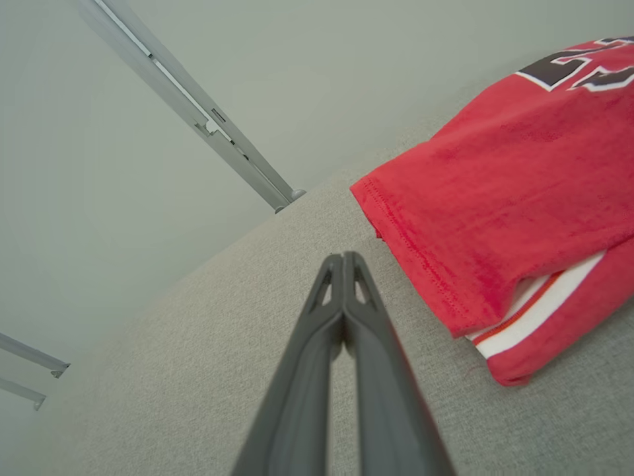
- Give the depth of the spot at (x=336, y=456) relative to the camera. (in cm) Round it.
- 20 cm
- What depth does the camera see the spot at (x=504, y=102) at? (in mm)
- 208 mm
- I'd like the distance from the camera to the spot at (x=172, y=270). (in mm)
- 939 mm
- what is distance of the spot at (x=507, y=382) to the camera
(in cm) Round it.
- 16 cm
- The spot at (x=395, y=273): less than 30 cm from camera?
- yes
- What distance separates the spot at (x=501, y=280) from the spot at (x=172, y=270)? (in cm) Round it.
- 93 cm
